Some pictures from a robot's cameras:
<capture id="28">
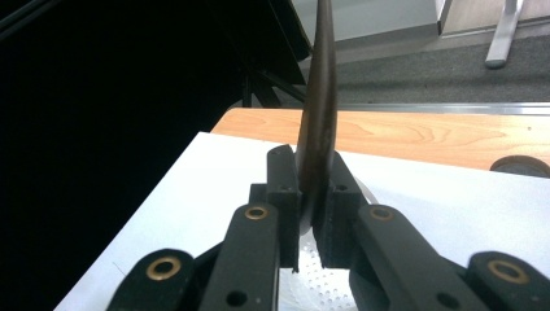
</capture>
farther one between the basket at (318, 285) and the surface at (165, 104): surface at (165, 104)
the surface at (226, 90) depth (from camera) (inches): 56.9
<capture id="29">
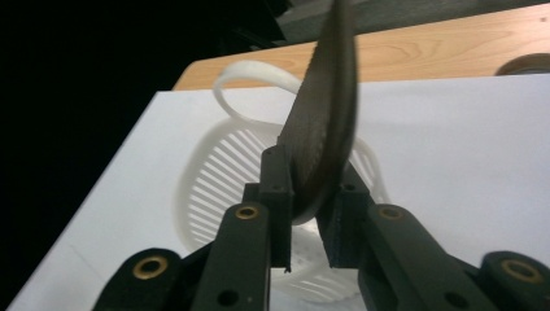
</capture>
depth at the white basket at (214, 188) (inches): 8.9
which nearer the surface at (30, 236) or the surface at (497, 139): surface at (497, 139)
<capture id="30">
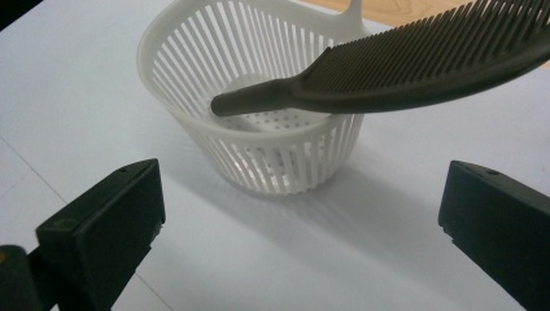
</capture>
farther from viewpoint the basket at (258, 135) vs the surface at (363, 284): surface at (363, 284)
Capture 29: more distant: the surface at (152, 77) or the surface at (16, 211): surface at (152, 77)
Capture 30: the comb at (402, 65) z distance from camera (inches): 4.0
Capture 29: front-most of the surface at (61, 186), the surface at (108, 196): surface at (108, 196)
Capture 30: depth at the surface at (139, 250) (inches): 3.0
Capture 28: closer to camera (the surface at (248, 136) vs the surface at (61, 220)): surface at (248, 136)
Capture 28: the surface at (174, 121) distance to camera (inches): 47.5
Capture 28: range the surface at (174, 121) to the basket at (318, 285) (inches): 42.3
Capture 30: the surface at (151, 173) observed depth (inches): 3.3
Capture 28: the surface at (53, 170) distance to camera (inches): 35.1
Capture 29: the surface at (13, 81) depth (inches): 31.3
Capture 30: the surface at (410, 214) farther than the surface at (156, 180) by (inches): 3.8
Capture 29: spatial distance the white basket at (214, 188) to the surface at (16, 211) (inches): 37.0
